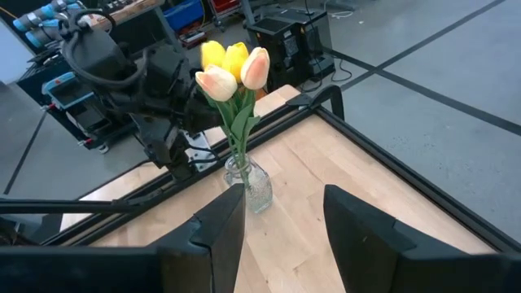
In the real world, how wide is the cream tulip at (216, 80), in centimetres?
roughly 4 cm

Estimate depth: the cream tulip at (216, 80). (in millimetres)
roughly 288 mm

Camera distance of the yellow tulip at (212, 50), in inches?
roughly 12 in

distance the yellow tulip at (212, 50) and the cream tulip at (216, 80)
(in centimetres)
roughly 5 cm

